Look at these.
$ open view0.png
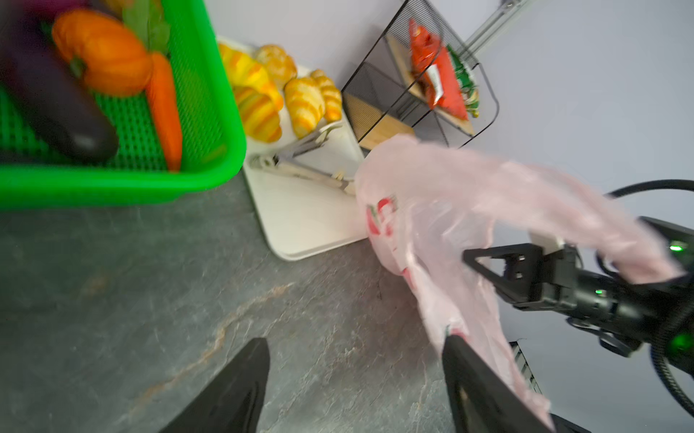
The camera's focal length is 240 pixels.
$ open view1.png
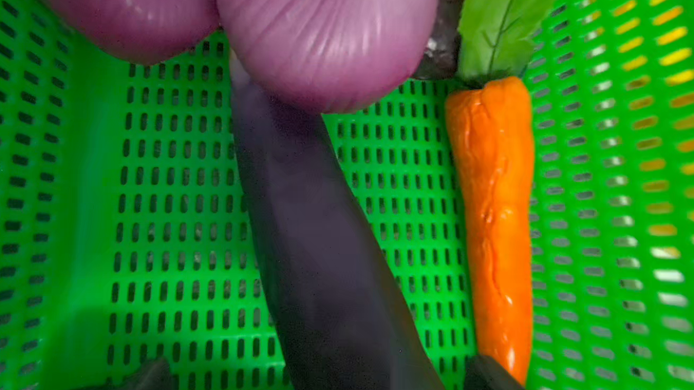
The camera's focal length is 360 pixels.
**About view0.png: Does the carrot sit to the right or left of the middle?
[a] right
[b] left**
b

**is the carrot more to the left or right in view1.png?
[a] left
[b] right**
b

